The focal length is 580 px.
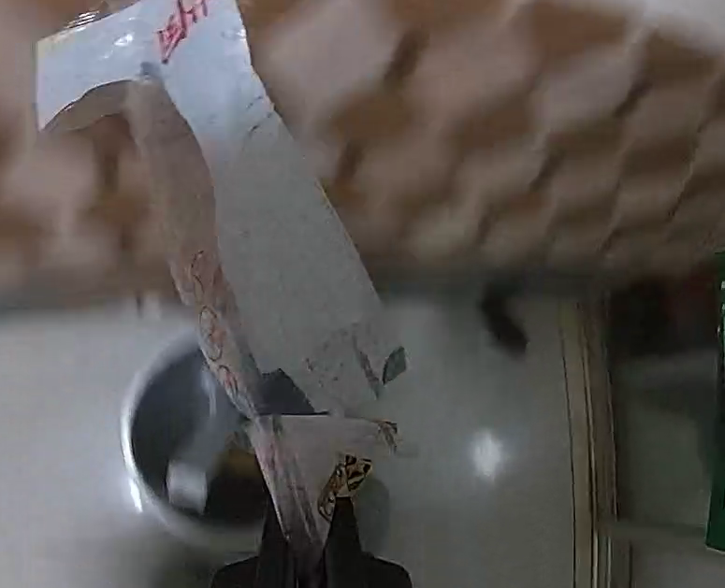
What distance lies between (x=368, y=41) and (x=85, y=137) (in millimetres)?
143

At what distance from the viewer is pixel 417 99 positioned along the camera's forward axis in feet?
0.860

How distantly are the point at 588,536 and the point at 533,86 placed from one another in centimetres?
91.1

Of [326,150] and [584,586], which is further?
[584,586]

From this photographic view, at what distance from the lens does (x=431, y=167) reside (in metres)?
0.326

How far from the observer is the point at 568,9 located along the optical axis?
20.8 centimetres

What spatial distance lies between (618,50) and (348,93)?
125 mm

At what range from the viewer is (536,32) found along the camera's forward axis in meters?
0.217

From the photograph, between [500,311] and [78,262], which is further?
[500,311]

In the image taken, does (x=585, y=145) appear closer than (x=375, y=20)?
No

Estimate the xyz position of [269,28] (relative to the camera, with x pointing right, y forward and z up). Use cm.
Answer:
(-3.4, 20.8, 10.5)

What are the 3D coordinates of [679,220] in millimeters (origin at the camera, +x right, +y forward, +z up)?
(247, 400, 63)

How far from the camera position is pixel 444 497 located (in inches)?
34.42

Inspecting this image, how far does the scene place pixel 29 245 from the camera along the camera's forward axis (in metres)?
0.352

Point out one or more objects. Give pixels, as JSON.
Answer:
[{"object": "small round grey bin", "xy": [174, 450]}, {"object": "crumpled silver snack wrapper", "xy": [225, 179]}]

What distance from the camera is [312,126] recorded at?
0.904 ft

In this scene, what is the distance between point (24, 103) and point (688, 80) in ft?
1.019

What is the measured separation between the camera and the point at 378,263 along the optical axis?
47.2 centimetres
